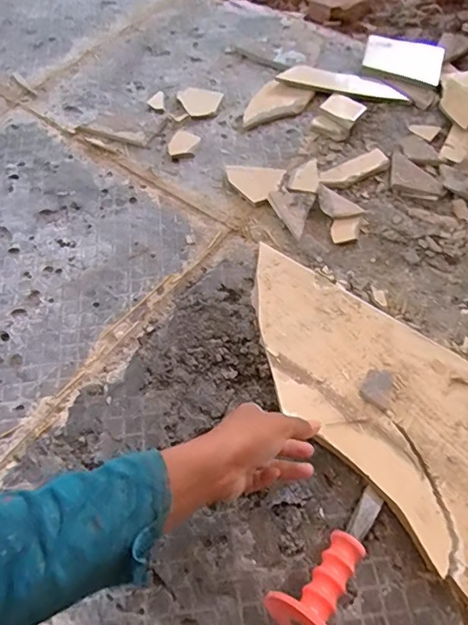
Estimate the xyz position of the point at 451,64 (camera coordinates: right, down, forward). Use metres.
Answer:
(0.454, -0.518, 1.023)

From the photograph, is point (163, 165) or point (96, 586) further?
point (163, 165)

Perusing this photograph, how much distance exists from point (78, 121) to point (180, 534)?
719 mm

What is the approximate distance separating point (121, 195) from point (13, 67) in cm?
44.3

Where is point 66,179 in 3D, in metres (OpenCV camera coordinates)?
(-0.272, -0.215, 0.796)

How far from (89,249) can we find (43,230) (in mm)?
92

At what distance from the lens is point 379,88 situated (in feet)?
2.77

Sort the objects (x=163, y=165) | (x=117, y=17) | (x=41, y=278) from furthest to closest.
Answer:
(x=117, y=17) > (x=163, y=165) > (x=41, y=278)

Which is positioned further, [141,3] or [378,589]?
[141,3]

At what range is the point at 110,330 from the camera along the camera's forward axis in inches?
25.23

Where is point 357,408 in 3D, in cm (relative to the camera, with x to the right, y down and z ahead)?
(13.8, 10.7, 54.8)

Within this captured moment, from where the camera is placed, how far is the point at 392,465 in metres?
0.51

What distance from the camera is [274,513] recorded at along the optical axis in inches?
20.22

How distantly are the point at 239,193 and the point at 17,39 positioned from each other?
0.66 meters

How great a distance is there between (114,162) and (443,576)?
2.365 ft

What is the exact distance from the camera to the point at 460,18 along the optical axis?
104.3 centimetres

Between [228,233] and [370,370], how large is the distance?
0.29 metres

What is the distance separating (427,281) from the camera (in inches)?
25.46

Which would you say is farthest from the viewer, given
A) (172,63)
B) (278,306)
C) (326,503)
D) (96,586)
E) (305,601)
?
(172,63)

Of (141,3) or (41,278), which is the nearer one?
(41,278)

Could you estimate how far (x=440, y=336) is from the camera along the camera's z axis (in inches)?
23.73

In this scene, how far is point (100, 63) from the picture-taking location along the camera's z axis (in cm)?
94.5

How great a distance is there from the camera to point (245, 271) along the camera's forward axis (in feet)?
2.21
